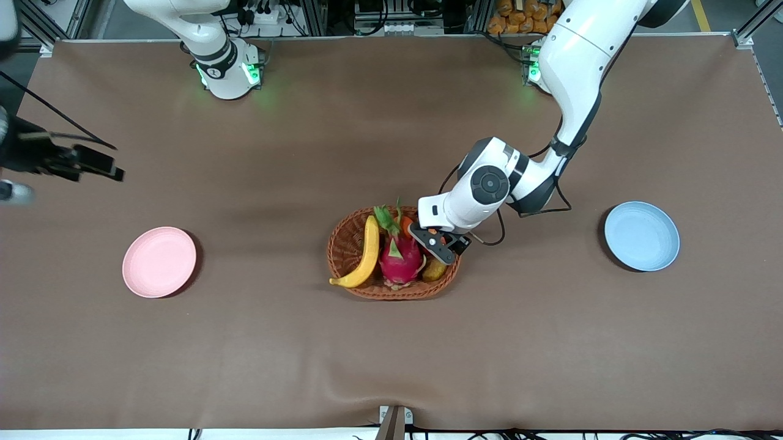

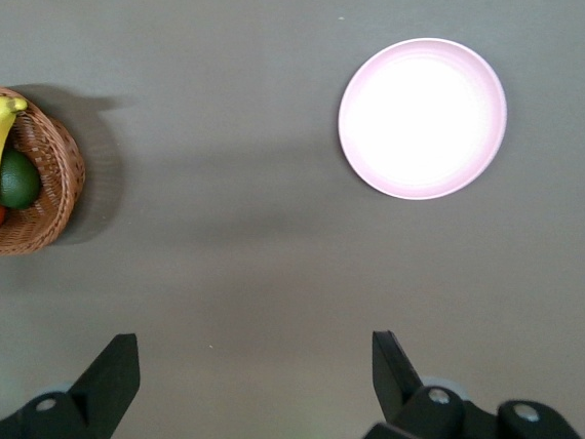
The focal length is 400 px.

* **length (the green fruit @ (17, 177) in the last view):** 8.0 centimeters.
